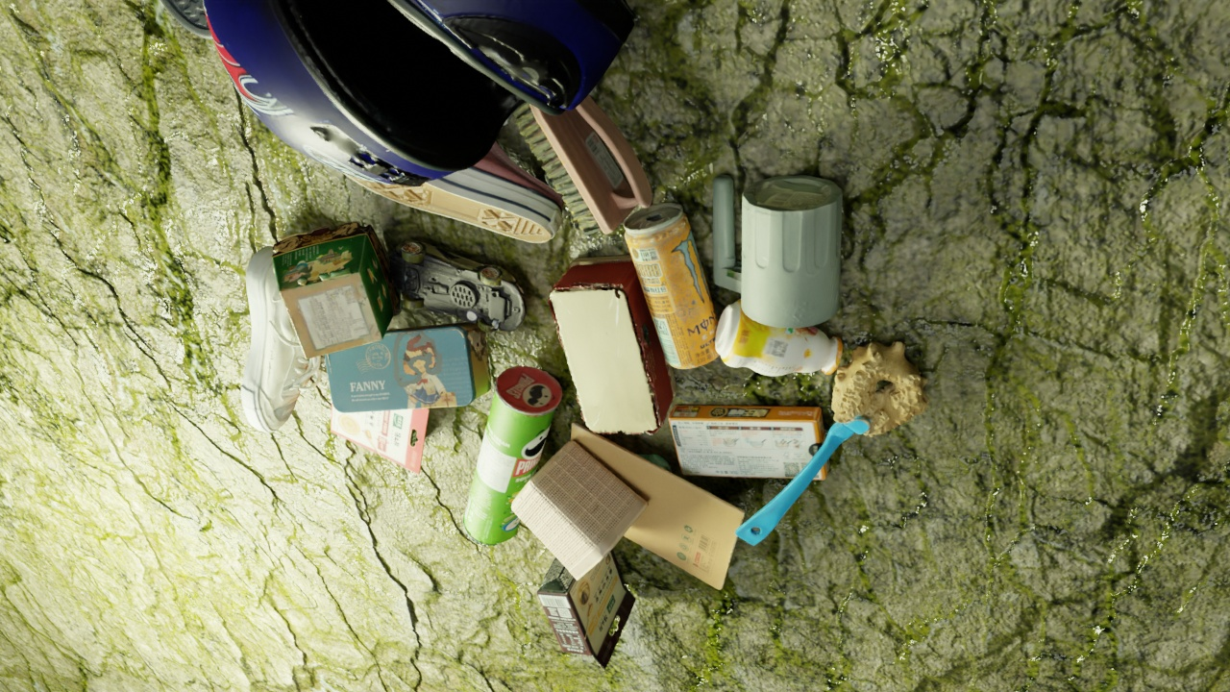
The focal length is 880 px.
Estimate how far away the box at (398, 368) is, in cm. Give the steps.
Edge pixels: (327, 375), (488, 360)
Physical size parallel to the image plane ≈ 17.4 cm
Size in pixels = √((488 - 327)² + (375 - 360)²) = 162 px
Distance = focal length × physical size / size in pixels = 880 × 17.4 / 162 = 94.5 cm
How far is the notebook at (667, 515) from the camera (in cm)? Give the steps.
Edge pixels: (570, 429), (741, 523)
Physical size parallel to the image plane ≈ 21.3 cm
Size in pixels = √((741 - 570)² + (523 - 429)²) = 195 px
Distance = focal length × physical size / size in pixels = 880 × 21.3 / 195 = 96.1 cm
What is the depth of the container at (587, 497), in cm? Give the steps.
Edge pixels: (538, 470), (616, 544)
Physical size parallel to the image plane ≈ 11.6 cm
Size in pixels = √((616 - 538)² + (544 - 470)²) = 108 px
Distance = focal length × physical size / size in pixels = 880 × 11.6 / 108 = 94.5 cm
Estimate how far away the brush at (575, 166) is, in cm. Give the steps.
Edge pixels: (525, 105), (612, 234)
Physical size parallel to the image plane ≈ 13.3 cm
Size in pixels = √((612 - 525)² + (234 - 105)²) = 156 px
Distance = focal length × physical size / size in pixels = 880 × 13.3 / 156 = 75.0 cm
